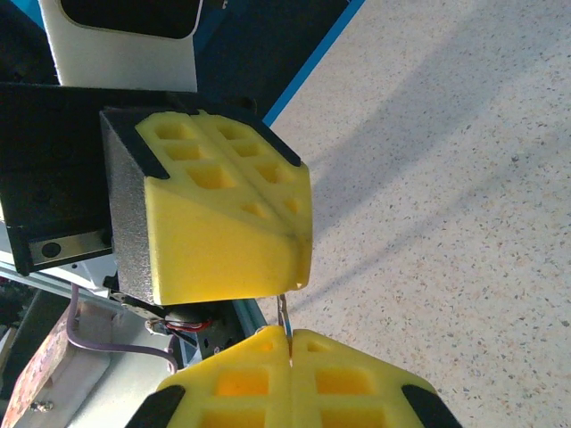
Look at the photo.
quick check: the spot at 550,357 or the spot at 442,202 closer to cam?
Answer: The spot at 550,357
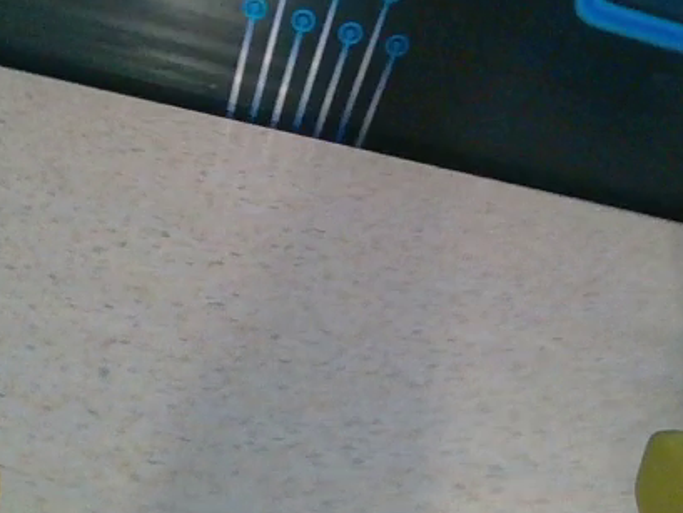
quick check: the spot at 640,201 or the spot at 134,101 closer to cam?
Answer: The spot at 134,101
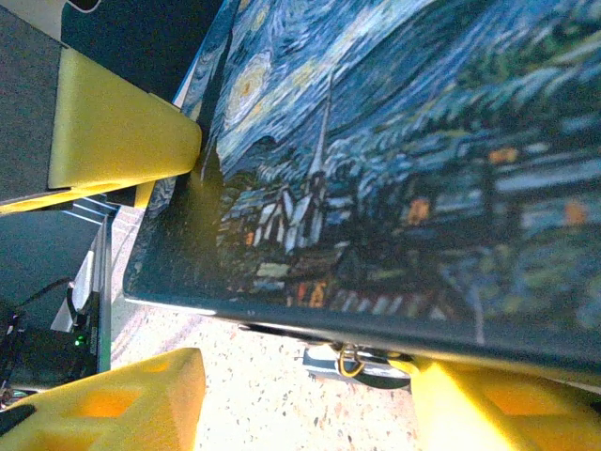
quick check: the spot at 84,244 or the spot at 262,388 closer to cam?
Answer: The spot at 262,388
